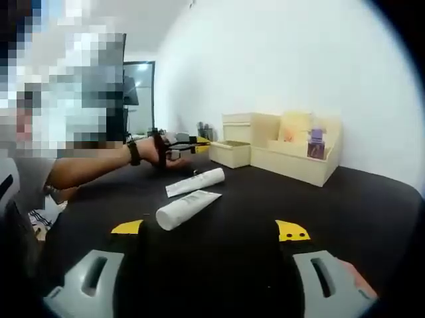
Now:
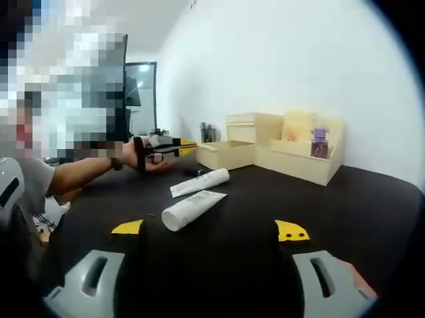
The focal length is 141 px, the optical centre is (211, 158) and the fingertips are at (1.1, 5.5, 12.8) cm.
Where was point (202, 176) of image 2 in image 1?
[198, 176]
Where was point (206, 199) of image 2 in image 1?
[200, 198]
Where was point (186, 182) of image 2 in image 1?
[181, 182]
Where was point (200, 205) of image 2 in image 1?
[194, 205]
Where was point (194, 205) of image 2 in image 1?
[188, 205]
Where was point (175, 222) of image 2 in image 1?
[169, 221]
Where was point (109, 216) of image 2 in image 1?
[108, 215]
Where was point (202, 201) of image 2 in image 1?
[197, 201]
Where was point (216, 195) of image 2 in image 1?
[211, 195]
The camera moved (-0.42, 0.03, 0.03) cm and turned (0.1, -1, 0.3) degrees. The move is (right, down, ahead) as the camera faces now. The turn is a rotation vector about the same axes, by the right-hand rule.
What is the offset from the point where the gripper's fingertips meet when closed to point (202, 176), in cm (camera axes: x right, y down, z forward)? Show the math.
Match in image 1: (198, 176)
Lens distortion: small
Corrected for the turn = (198, 176) rotated by (-0.1, 1, -0.3) degrees = (201, 176)
Shift in x = 201 - 202 = -1 px, too small to triangulate
Depth ~ 26.3 cm
Right of the camera ~ -1.5 cm
Down from the camera ~ 3.4 cm
Offset = (right, down, depth) - fingertips = (-1.5, 3.4, 26.3) - (1.1, 5.5, 12.8) = (-2.6, -2.1, 13.5) cm
Between the fingers? no
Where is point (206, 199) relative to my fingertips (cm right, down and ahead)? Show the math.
Match in image 1: (200, 198)
Lens distortion: small
Corrected for the turn = (200, 198) rotated by (-0.1, 1, -0.3) degrees = (203, 198)
Shift in x = 203 - 206 = -3 px, too small to triangulate
Depth ~ 19.0 cm
Right of the camera = (x - centre x) * depth / focal length = (206 - 211) * 19.0 / 141 = -0.7 cm
Down from the camera = (y - centre y) * depth / focal length = (199 - 158) * 19.0 / 141 = 5.5 cm
Offset = (right, down, depth) - fingertips = (-0.7, 5.5, 19.0) - (1.1, 5.5, 12.8) = (-1.8, 0.0, 6.2) cm
Between the fingers? no
